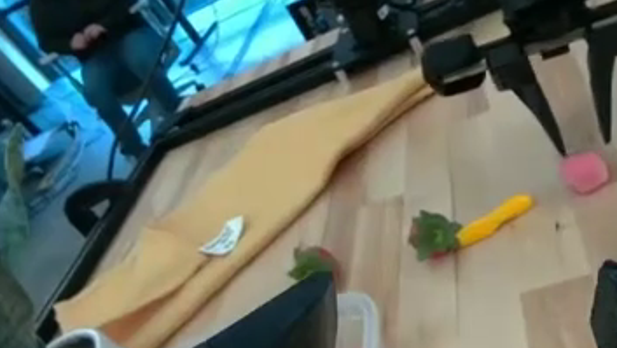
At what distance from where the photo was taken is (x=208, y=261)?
569 mm

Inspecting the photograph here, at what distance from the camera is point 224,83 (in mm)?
971

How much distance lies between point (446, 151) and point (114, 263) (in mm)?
411

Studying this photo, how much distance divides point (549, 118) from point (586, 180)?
5.2 cm

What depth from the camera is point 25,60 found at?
4613 millimetres

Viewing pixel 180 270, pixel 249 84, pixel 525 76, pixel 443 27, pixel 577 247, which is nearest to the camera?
pixel 577 247

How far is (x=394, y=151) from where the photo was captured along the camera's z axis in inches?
21.87

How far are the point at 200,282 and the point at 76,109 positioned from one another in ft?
13.625

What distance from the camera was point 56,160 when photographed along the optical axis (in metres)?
4.005

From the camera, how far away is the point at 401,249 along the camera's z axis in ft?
1.448

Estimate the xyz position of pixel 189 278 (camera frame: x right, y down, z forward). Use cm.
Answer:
(-10.9, 10.0, 56.0)

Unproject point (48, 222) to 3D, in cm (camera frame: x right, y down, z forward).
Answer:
(-148.3, 29.0, 357.2)

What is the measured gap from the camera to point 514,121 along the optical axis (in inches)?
19.17

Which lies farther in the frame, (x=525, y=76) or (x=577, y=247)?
(x=525, y=76)

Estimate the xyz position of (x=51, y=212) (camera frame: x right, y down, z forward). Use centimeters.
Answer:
(-150.4, 23.5, 367.2)

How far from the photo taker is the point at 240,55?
3.610 metres

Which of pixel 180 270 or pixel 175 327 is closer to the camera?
pixel 175 327

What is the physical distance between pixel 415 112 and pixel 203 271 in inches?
10.41

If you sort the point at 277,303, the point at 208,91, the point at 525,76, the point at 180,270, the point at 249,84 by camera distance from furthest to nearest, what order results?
the point at 208,91 > the point at 249,84 > the point at 180,270 > the point at 525,76 > the point at 277,303

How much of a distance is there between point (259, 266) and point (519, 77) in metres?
0.286

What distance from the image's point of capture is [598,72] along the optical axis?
0.358 m

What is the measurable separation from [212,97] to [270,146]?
0.312 metres

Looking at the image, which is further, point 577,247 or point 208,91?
point 208,91
